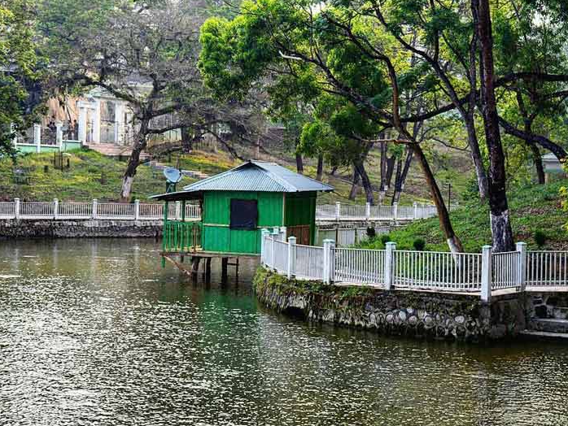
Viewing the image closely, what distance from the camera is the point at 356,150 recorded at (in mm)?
32194

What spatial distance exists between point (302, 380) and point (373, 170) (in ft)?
211

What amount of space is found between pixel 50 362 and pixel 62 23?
5290 cm

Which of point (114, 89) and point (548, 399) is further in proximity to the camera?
point (114, 89)

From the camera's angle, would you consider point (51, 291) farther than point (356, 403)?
Yes

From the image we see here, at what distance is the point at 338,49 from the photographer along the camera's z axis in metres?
28.3

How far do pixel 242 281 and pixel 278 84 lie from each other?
708 centimetres

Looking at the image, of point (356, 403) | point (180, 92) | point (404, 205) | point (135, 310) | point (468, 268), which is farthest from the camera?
point (404, 205)

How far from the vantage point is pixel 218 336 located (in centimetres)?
2054

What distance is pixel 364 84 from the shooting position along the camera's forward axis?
93.4ft

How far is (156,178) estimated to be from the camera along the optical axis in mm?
63121

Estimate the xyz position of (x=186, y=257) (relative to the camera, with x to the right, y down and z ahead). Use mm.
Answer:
(-4272, 1949, 38524)

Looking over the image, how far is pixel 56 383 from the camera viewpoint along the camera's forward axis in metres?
15.9

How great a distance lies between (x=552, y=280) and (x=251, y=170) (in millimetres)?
12705

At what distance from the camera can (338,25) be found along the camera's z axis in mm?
25856

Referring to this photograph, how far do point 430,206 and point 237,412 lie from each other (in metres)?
43.3

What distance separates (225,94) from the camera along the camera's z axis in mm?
31334

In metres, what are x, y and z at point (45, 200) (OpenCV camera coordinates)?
(-14.35, -0.76, 52.68)

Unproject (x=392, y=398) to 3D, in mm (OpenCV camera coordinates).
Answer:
(1871, 3202, 15097)

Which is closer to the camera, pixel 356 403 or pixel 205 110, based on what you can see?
pixel 356 403

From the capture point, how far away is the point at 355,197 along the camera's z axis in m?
68.2

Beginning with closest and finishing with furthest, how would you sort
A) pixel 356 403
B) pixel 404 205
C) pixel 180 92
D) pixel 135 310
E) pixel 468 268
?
pixel 356 403, pixel 468 268, pixel 135 310, pixel 180 92, pixel 404 205

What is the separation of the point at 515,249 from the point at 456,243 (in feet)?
5.03
